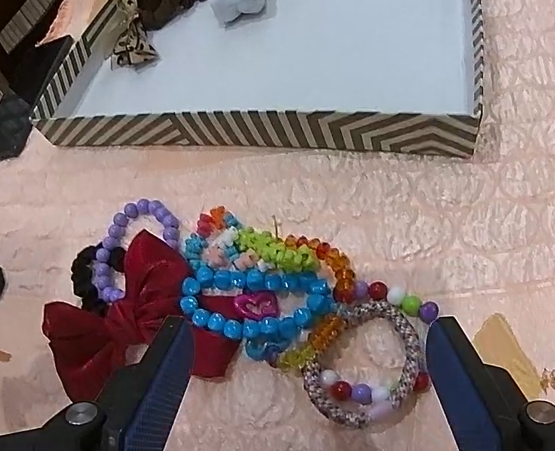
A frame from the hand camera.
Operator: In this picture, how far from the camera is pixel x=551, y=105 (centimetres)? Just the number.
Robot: 22.8
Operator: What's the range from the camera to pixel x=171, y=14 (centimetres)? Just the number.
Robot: 36.5
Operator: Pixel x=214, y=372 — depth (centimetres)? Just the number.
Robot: 20.7
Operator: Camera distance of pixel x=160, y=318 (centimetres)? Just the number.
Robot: 21.9
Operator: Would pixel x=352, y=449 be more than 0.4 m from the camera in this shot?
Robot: No.
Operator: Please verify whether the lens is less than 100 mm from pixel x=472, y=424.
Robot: Yes.
